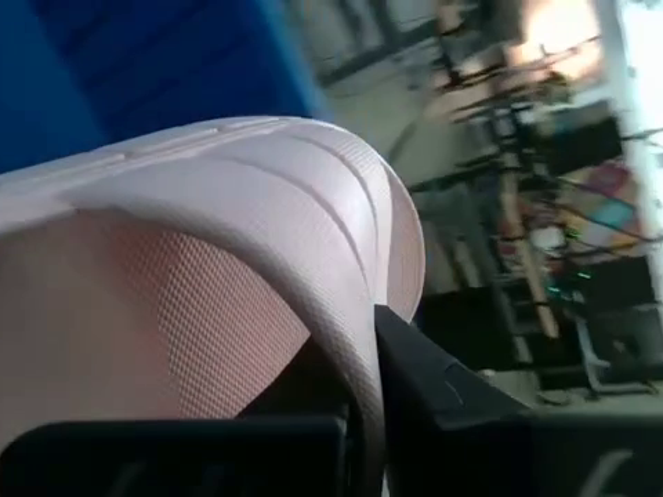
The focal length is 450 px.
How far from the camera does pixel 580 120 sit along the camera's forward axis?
361.2 centimetres

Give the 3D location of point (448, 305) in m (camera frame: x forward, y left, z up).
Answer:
(3.741, -0.962, -0.474)

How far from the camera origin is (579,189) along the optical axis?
375.4 cm

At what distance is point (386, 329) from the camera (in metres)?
0.09

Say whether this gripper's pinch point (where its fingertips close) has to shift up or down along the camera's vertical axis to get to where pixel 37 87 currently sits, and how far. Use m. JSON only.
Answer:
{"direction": "up", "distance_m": 0.152}

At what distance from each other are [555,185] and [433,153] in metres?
1.06

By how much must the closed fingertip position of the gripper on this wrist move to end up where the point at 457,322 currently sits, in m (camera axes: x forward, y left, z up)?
(3.576, -1.019, -0.583)

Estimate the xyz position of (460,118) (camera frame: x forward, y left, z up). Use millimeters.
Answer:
(3670, -1044, 1059)

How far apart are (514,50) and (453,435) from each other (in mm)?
4058

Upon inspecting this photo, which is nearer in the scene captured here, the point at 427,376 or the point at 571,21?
the point at 427,376

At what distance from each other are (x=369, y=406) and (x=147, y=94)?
410 millimetres

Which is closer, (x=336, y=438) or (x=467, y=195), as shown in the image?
(x=336, y=438)

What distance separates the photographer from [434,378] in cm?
7.0

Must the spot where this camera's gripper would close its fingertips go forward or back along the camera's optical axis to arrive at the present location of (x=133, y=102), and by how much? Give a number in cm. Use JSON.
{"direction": "forward", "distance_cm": 29.8}

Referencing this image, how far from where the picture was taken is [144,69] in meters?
0.40

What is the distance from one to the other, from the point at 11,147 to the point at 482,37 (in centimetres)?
380.0

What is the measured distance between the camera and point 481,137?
11.987 feet

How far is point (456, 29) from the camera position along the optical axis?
3502 mm

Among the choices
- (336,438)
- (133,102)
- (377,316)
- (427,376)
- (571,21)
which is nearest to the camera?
(336,438)

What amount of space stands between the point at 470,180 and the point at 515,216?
0.49 m

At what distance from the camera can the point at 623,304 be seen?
12.819ft

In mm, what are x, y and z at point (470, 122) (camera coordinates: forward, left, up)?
(3627, -1109, 1013)

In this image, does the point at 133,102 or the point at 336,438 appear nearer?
the point at 336,438

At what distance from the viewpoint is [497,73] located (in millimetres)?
3579

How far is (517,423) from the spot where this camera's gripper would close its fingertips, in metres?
0.07

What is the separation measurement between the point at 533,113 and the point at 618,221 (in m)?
1.15

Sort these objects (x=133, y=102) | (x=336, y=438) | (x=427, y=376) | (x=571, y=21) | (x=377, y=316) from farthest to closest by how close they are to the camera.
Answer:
(x=571, y=21), (x=133, y=102), (x=377, y=316), (x=427, y=376), (x=336, y=438)
